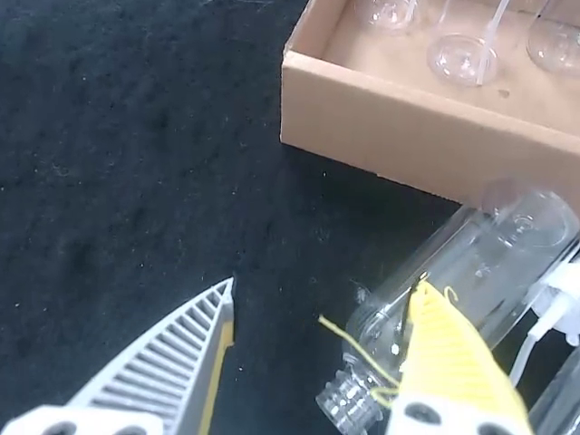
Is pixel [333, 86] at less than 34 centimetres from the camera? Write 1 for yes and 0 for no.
1
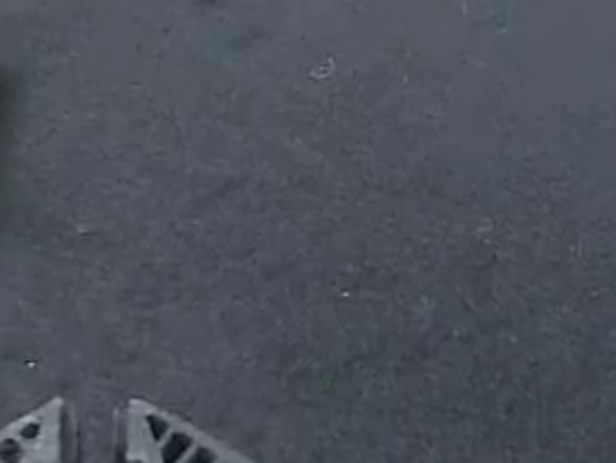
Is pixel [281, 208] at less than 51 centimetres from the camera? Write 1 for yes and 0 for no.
1
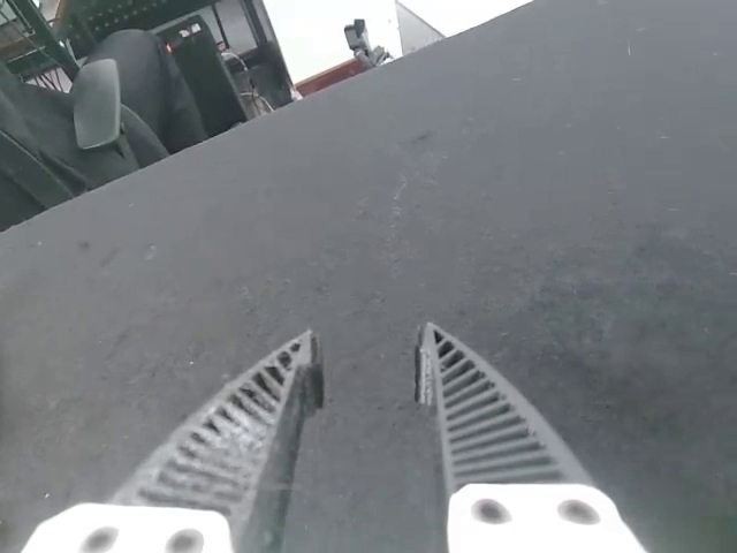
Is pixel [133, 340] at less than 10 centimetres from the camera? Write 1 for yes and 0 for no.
0
